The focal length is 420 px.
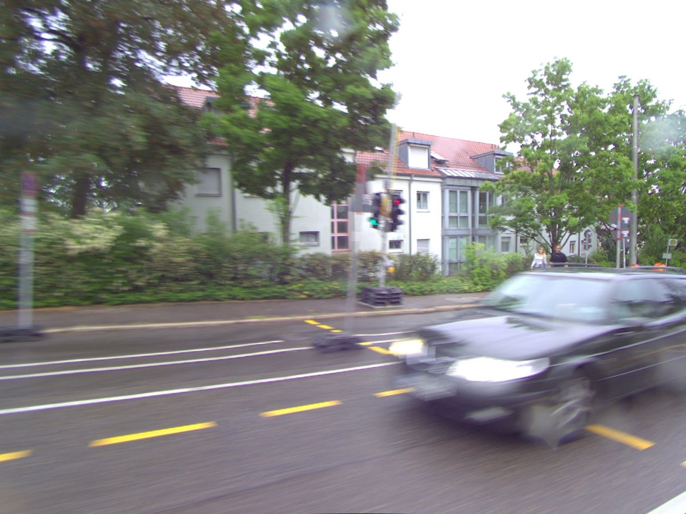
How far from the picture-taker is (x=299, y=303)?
37.2 ft

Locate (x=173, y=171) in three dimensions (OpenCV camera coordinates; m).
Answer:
(-4.26, -2.08, 10.89)

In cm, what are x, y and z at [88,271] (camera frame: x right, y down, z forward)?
(-552, 31, 948)

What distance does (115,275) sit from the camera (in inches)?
388

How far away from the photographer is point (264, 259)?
11531mm

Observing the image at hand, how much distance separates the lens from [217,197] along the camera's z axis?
18.5 m

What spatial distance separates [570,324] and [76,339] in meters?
7.87

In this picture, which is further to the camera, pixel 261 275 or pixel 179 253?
pixel 261 275

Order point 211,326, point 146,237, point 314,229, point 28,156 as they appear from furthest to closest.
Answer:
point 314,229, point 28,156, point 146,237, point 211,326

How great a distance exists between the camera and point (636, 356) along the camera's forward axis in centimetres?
398

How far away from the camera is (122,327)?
323 inches

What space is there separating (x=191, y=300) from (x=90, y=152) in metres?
4.02

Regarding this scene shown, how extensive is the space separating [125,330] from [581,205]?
2109cm

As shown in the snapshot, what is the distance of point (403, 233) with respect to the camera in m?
23.9

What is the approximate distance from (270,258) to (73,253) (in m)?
4.40

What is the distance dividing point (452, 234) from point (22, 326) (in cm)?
2145

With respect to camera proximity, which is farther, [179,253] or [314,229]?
[314,229]

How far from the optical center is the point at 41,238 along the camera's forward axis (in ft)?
29.7

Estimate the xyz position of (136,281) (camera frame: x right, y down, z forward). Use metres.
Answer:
(-4.79, 0.56, 10.06)

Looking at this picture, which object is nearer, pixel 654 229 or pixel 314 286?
pixel 314 286

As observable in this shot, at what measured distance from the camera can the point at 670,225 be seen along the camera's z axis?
3267cm

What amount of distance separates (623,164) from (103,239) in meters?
21.3

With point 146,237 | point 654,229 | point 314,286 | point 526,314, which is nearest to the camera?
point 526,314
